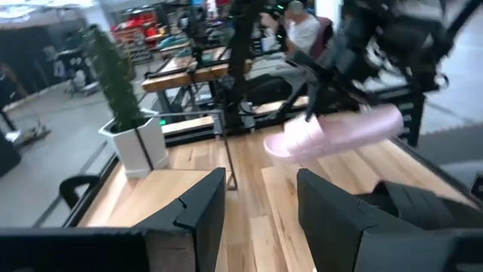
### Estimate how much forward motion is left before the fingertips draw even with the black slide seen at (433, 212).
17.6 cm.

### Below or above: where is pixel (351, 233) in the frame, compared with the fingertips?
Below.

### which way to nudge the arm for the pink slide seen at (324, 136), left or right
Right.

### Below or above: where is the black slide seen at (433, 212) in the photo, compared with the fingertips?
Below.

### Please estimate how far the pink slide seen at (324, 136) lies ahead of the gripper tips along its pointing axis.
28.9 cm.

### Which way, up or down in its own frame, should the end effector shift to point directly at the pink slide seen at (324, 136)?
Down.

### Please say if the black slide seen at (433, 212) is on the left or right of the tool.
Right.

